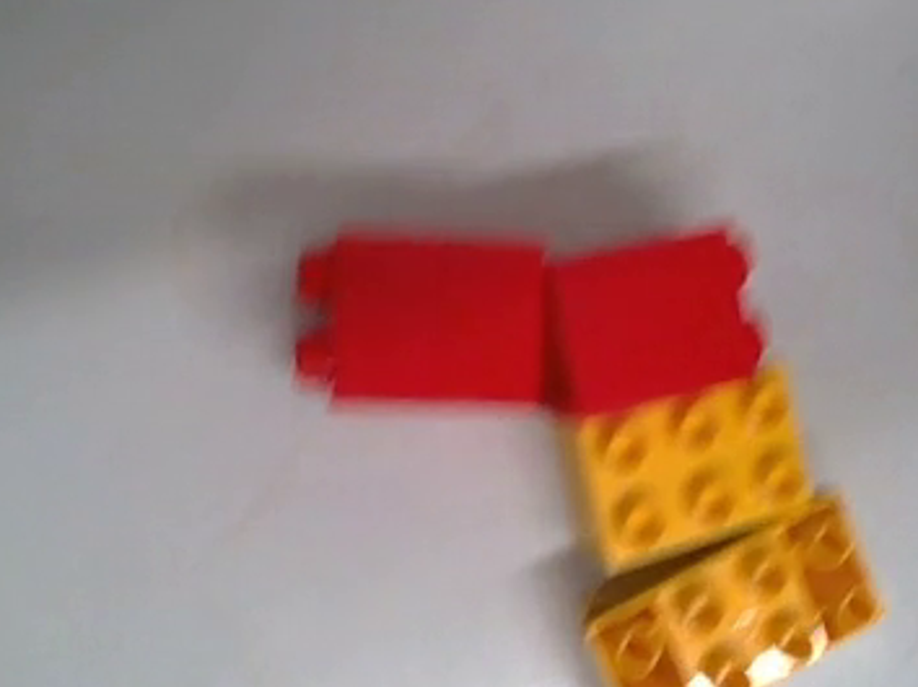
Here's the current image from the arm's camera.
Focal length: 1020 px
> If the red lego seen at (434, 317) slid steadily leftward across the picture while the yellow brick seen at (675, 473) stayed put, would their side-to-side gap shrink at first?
no
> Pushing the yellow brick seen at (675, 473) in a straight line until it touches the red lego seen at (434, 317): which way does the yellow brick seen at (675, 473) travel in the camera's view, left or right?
left
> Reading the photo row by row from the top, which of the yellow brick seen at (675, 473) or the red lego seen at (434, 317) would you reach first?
the red lego
